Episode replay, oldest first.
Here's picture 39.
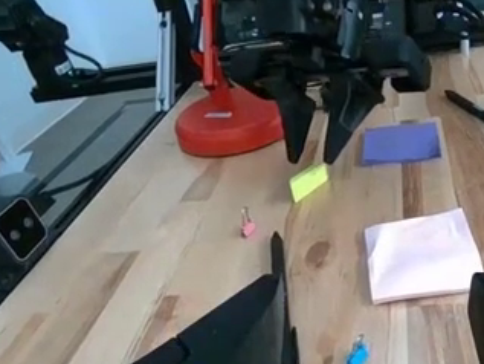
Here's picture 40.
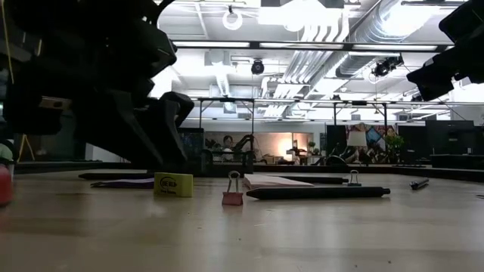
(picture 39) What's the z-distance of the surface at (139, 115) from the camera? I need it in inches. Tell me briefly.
About 28.7 inches from the camera.
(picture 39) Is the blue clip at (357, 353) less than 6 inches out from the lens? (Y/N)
N
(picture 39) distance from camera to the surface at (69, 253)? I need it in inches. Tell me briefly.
Depth: 18.5 inches.
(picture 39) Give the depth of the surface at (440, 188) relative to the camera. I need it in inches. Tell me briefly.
Roughly 15.9 inches from the viewpoint.
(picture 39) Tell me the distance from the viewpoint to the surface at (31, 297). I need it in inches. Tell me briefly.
The surface at (31, 297) sits about 16.8 inches away.
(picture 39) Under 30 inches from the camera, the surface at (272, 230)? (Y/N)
Y
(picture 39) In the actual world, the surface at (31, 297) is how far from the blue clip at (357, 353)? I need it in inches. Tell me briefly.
~10.8 inches
